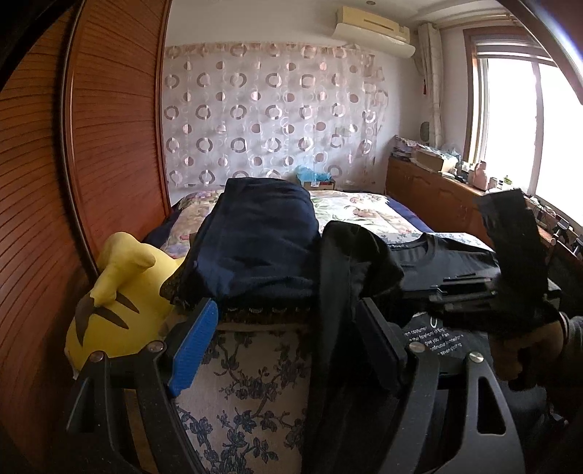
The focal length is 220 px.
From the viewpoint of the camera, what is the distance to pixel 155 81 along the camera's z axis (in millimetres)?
748

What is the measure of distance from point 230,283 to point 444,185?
73.20 inches

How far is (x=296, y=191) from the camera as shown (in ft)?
1.205

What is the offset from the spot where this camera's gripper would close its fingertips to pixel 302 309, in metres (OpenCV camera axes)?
(0.017, 0.029, 0.086)

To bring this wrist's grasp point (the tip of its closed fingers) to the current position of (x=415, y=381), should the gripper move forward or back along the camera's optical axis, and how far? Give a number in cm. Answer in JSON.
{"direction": "back", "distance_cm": 7.7}

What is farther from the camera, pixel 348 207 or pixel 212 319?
pixel 348 207

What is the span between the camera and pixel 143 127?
0.760m

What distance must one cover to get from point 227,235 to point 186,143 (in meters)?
1.899

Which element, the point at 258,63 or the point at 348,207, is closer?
the point at 348,207

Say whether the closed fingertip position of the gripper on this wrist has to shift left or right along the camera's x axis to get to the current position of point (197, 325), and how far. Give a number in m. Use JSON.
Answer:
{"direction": "left", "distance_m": 0.038}

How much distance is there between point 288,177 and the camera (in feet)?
6.803

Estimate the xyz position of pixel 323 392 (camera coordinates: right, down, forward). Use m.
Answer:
(0.029, 0.116, 0.149)

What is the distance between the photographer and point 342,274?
0.229 meters

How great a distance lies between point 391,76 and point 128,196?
2466mm

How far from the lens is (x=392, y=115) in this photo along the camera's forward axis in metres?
1.864

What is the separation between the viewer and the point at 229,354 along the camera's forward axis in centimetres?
20.4

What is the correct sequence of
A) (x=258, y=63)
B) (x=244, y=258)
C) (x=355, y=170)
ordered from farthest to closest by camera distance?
(x=355, y=170), (x=258, y=63), (x=244, y=258)

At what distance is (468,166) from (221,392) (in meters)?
2.212

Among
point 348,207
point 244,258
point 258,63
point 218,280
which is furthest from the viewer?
point 258,63

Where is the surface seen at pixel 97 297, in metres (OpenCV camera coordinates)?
(-0.352, 0.097, 0.301)

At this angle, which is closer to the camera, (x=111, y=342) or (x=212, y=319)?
(x=212, y=319)

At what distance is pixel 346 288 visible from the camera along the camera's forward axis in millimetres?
217

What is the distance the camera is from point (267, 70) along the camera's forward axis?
5.014 feet

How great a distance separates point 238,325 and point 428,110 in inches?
101.40

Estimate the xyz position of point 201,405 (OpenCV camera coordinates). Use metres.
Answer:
(-0.075, 0.140, 0.151)

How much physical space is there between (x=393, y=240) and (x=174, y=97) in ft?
6.763

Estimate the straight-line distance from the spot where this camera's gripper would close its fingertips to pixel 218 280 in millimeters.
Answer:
94
